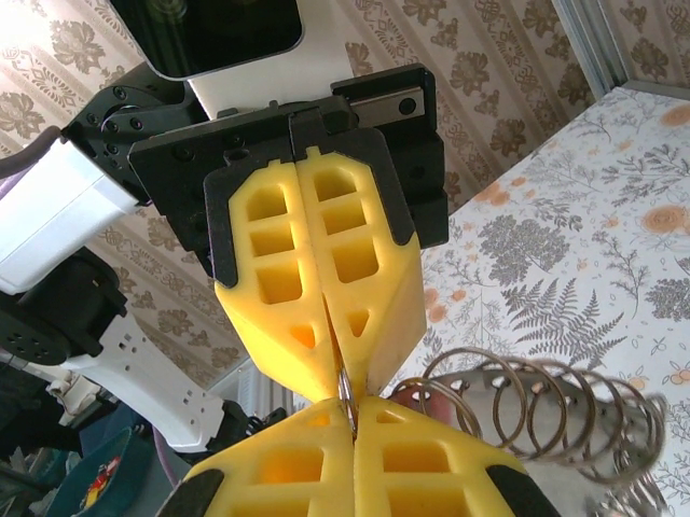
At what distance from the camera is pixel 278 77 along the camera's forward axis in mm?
128

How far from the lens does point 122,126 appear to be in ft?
0.686

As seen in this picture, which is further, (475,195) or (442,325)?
(475,195)

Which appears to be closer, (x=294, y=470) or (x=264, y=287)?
(x=294, y=470)

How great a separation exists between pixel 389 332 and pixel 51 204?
26.6 centimetres

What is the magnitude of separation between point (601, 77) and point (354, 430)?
0.819m

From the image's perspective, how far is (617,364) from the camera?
15.37 inches

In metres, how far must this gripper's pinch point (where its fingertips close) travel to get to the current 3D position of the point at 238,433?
0.514

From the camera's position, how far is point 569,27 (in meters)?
0.660

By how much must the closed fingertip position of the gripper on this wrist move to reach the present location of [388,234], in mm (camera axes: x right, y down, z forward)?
(9, -41, 9)

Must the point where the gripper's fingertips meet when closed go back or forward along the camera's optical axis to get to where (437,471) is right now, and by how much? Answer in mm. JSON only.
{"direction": "back", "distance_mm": 21}

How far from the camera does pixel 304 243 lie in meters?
0.103

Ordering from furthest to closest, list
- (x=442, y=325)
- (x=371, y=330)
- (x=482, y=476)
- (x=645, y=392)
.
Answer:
(x=442, y=325)
(x=645, y=392)
(x=371, y=330)
(x=482, y=476)

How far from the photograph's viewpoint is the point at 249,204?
0.364 feet

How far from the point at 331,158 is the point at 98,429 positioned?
1100 mm

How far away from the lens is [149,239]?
74.1 cm

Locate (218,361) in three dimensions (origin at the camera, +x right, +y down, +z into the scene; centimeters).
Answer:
(-27.6, 22.0, 89.4)

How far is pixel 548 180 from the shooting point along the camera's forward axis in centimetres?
62.3

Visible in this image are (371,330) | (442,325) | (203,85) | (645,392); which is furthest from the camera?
(442,325)

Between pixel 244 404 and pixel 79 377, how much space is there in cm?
83.2

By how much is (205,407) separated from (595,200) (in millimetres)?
558

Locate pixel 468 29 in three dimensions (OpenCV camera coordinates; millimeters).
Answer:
(187, -356, 649)

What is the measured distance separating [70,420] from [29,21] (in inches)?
45.48

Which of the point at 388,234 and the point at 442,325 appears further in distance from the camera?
the point at 442,325

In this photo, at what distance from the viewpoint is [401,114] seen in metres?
0.145

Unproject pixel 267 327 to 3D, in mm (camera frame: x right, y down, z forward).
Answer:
(-18, 16, 95)

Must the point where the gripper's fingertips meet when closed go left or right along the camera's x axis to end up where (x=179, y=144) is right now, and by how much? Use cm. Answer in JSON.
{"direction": "left", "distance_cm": 5.2}
